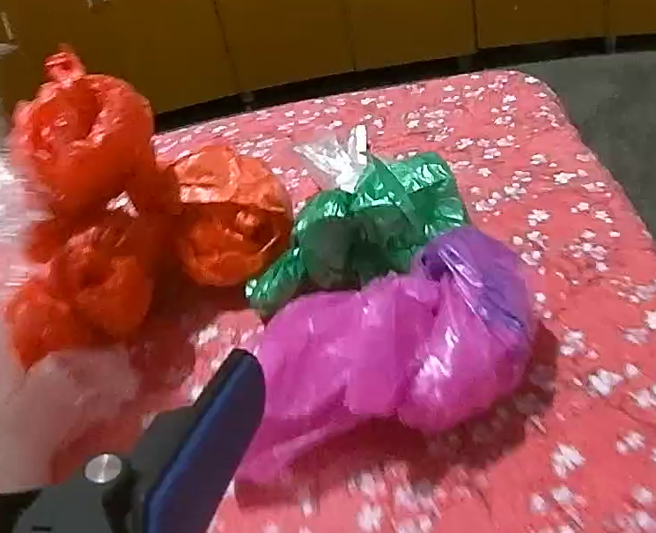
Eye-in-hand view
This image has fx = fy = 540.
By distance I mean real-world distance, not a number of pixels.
What's the distance between the point at (453, 453) and the point at (644, 177)? No need to be exact. Tell me briefly.
It comes to 107 cm.
What's the distance to the point at (336, 514) from the camera position? No need to be exact. Tell me briefly.
18 cm.
depth from camera for the point at (566, 154)
No need to be exact. Tell me briefly.
The camera is 30 cm from the point at (566, 154).
Which one is less deep in the scene, the point at (453, 453) or the point at (22, 300)? Tell me briefly.
That's the point at (453, 453).
Report the depth value at the point at (626, 212). No need to be exact. Tell me briefly.
Around 26 cm.
Quick one: the point at (644, 177) nearer the lens than the point at (467, 341)?
no
